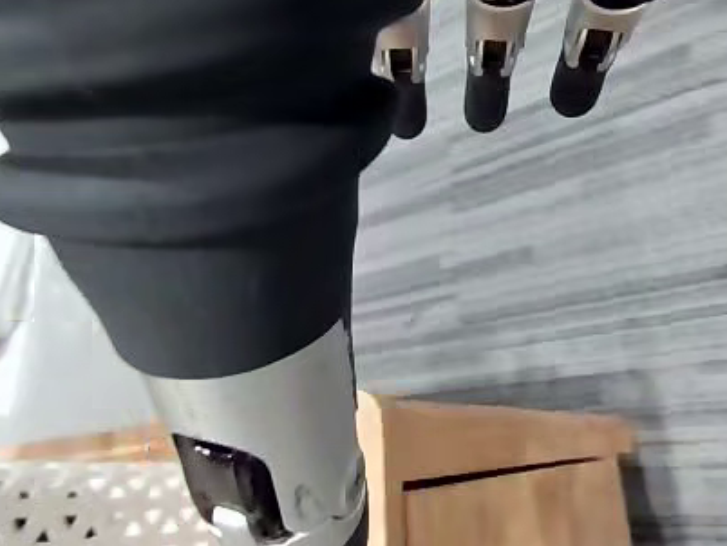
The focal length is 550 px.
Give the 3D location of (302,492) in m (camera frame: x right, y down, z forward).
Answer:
(-0.010, 0.036, 0.091)

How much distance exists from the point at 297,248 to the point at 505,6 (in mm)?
110

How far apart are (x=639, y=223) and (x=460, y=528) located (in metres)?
0.454

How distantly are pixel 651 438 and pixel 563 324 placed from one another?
0.159 m

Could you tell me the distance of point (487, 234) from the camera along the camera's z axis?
742 mm

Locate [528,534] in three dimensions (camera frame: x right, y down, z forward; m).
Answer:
(0.117, 0.185, 0.380)

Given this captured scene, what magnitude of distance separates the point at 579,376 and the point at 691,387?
0.394 ft

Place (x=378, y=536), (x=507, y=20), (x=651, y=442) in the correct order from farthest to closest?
(x=651, y=442) → (x=378, y=536) → (x=507, y=20)

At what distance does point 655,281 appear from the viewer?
1.944ft

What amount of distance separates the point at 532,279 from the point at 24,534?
0.572 m

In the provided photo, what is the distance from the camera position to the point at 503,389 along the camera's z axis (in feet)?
2.223

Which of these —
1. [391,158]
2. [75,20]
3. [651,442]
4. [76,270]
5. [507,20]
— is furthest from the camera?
[391,158]

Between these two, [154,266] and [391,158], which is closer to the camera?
[154,266]

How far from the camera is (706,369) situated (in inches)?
21.49

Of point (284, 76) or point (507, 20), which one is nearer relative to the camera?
point (284, 76)

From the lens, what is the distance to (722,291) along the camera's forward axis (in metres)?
0.551

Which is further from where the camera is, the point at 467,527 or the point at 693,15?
the point at 693,15

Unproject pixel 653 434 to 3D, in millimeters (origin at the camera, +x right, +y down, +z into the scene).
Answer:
(314, 176, 564)

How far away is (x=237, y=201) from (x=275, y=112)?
11mm

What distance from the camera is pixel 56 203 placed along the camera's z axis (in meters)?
0.061

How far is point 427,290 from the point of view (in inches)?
30.71

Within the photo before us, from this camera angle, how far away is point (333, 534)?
0.100m

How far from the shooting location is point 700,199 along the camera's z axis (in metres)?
0.580
